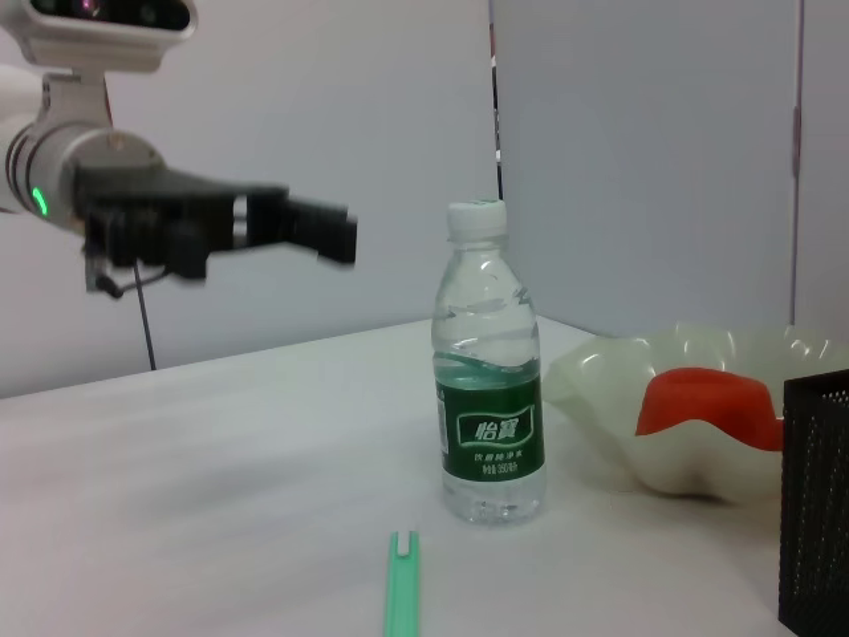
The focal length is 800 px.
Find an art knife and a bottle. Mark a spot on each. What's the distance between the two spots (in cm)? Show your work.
Art knife: at (401, 599), depth ≈ 37.4 cm
Bottle: at (491, 385), depth ≈ 42.7 cm
Difference across the image ≈ 10.5 cm
Depth difference = 42.7 − 37.4 = 5.3 cm
Distance = √(difference across the image² + depth difference²) = √(10.5² + 5.3²) = 11.8 cm
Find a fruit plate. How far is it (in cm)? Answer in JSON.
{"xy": [604, 390], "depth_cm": 57.3}
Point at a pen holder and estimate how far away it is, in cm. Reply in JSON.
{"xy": [816, 504], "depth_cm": 31.6}
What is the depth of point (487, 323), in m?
0.426
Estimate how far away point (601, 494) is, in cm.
47.8
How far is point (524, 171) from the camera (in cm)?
87.1
